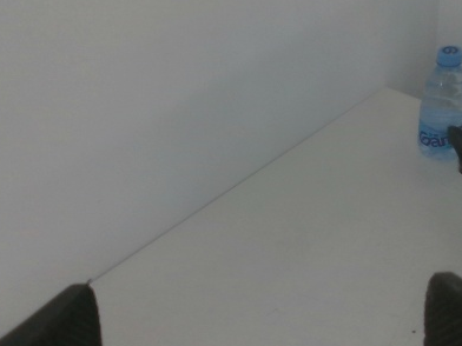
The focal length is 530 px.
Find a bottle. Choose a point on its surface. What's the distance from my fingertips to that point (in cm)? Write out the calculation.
Where the fingertips would meet: at (268, 310), depth ≈ 11.9 cm
Bottle: at (444, 101), depth ≈ 71.4 cm
Ahead = object depth - fingertip depth = 71.4 - 11.9 = 59.5 cm
Right of the fingertips ≈ 25.4 cm
Down from the fingertips ≈ -13.7 cm
Distance = √(ahead² + right² + down²) = √(59.5² + 25.4² + (-13.7)²) = 66.1 cm
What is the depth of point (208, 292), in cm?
66.1
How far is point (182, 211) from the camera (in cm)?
75.3
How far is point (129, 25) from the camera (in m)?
0.568
